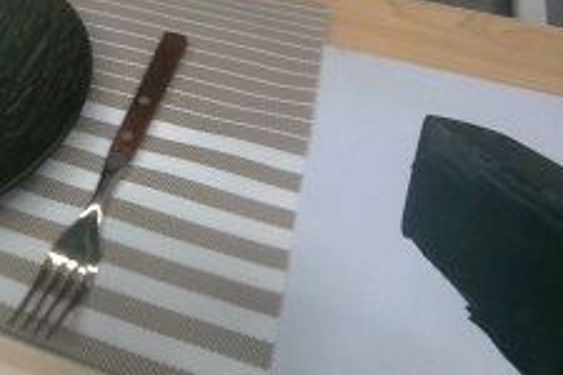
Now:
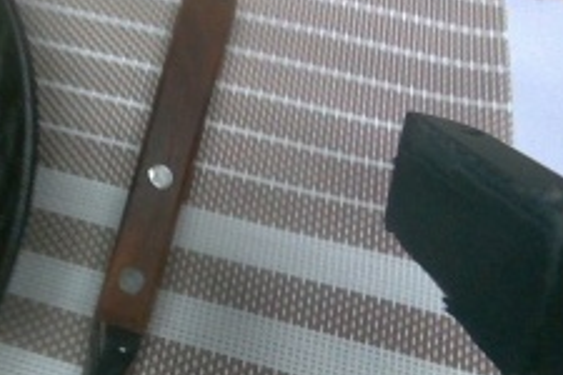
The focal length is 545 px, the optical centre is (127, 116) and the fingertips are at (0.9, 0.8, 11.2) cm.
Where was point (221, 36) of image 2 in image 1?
[178, 52]
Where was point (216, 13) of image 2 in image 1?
[177, 43]
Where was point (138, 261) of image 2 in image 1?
[130, 131]
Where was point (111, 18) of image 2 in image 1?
[127, 47]
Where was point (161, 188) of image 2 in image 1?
[144, 105]
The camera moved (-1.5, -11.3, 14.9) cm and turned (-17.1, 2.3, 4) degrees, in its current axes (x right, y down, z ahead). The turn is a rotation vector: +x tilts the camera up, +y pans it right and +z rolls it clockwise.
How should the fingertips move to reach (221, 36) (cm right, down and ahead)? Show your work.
Same point in image 1: (178, 52)
Lens distortion: small
With the camera's turn undone = (178, 52) rotated by (17.1, -2.3, -4) degrees = (148, -127)
Shift in y = -127 - 36 = -163 px
Pixels from centre = -127 - 116 = -243 px
Depth = (focal length × move down - pixels from centre × move ahead) / shift = (545 × (-11.3) - (-243) × 14.9) / (-163) = (-6158.5 - (-3620.7)) / (-163) = -2537.8 / (-163) = 15.6 cm
Right of the camera = (x - centre x) × depth / focal length = (221 - 127) × 15.6 / 545 = 2.7 cm
Down from the camera = (y - centre y) × depth / focal length = (36 - 116) × 15.6 / 545 = -2.3 cm
From the fingertips = (right, down, depth) - fingertips = (2.7, -2.3, 15.6) - (0.9, 0.8, 11.2) = (1.8, -3.1, 4.4) cm
Between the fingers? no
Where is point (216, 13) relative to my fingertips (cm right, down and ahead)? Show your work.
Same point in image 1: (177, 43)
Lens distortion: small
With the camera's turn undone = (177, 43) rotated by (17.1, -2.3, -4) degrees = (147, -137)
Shift in y = -137 - 13 = -150 px
Pixels from centre = -137 - 116 = -253 px
Depth = (focal length × move down - pixels from centre × move ahead) / shift = (545 × (-11.3) - (-253) × 14.9) / (-150) = (-6158.5 - (-3769.7)) / (-150) = -2388.8 / (-150) = 15.9 cm
Right of the camera = (x - centre x) × depth / focal length = (216 - 127) × 15.9 / 545 = 2.6 cm
Down from the camera = (y - centre y) × depth / focal length = (13 - 116) × 15.9 / 545 = -3.0 cm
From the fingertips = (right, down, depth) - fingertips = (2.6, -3.0, 15.9) - (0.9, 0.8, 11.2) = (1.7, -3.8, 4.7) cm
Between the fingers? no
